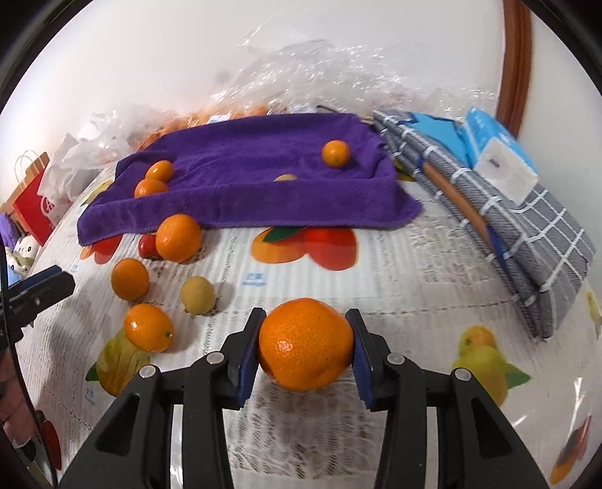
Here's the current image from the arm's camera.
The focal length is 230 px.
From the camera's viewpoint, the farther of pixel <142, 293> and pixel <292, 138> is pixel <292, 138>.
A straight line from the fruit-print tablecloth at pixel <414, 263> to the mandarin at pixel <305, 344> would be 0.12 meters long.
The distance between the lens and the mandarin at pixel <305, 344> is 0.08 meters.
The camera depth at the fruit-print tablecloth at pixel <414, 263> is 0.16 meters.
Pixel <157, 177> has a depth from the camera of 0.24 meters.
